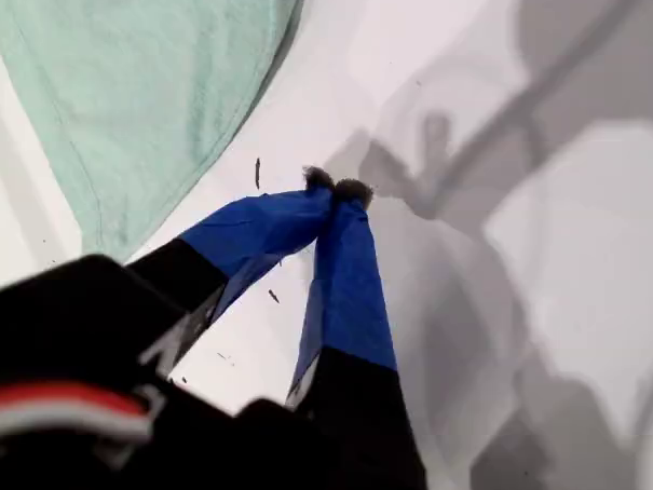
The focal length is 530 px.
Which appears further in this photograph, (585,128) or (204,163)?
(204,163)

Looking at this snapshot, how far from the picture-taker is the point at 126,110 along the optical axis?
245 mm

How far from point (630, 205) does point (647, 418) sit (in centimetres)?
6.3

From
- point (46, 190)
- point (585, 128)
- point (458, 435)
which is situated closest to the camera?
point (585, 128)

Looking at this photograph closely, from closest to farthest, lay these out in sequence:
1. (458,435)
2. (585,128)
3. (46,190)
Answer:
1. (585,128)
2. (458,435)
3. (46,190)

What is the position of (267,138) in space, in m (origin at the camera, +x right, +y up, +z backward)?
(-0.023, 0.042, -0.209)

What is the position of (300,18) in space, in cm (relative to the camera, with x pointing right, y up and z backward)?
(-0.9, 8.2, -19.2)

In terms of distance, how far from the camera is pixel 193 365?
0.264 metres

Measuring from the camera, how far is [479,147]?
0.546 ft

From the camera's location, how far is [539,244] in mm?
162

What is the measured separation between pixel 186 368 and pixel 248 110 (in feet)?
0.443

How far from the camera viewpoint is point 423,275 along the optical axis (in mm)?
184

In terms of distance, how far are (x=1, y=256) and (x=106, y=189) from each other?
13.8 centimetres

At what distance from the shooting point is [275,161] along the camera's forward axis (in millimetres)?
208

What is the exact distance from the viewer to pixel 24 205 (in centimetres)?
32.1

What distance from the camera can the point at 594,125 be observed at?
14.9 cm

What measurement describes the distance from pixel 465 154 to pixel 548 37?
4.0 cm

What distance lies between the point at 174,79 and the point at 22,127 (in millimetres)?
136

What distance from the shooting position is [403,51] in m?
0.174

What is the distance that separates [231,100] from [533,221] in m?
0.123

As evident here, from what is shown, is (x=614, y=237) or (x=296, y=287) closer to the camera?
(x=614, y=237)

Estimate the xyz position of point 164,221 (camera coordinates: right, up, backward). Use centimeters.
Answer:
(-7.6, 1.1, -24.8)

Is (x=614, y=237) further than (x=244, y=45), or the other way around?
(x=244, y=45)
